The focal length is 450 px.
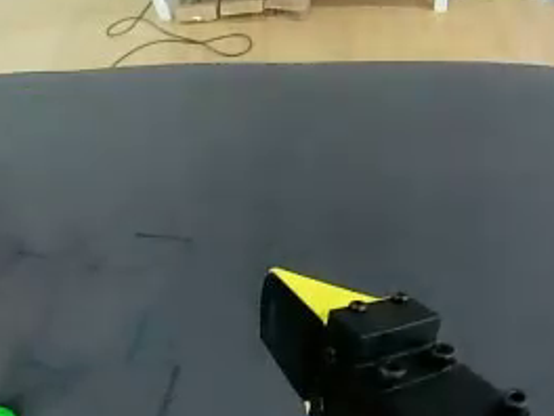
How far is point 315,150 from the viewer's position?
1.123 feet

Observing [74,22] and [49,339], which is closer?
[49,339]

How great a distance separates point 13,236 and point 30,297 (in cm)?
6.4

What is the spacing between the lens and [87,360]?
27.1 cm

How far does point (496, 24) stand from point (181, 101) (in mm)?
1528

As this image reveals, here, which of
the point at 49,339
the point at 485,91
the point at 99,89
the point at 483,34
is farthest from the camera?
the point at 483,34

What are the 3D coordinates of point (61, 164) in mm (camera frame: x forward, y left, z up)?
(361, 190, 36)

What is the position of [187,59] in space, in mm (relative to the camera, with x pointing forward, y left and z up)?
(1507, 309, 530)

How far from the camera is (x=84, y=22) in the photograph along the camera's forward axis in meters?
1.732

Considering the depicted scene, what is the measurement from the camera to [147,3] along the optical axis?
5.699 ft

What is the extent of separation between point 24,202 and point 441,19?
156.7cm

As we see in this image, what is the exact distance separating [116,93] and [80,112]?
1.59 inches

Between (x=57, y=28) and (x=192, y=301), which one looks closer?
(x=192, y=301)

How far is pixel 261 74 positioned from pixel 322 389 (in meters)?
0.339

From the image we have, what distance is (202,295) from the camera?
0.293m

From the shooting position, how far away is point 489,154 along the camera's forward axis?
32.2cm

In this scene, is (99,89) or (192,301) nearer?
(192,301)

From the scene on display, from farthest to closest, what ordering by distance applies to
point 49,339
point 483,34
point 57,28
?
point 57,28
point 483,34
point 49,339

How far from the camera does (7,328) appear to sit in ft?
0.928

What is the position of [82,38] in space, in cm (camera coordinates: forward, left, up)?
(166.8, 81.2, 72.5)

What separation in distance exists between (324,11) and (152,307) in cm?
151.6

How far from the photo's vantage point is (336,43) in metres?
1.466

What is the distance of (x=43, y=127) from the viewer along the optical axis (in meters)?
0.389
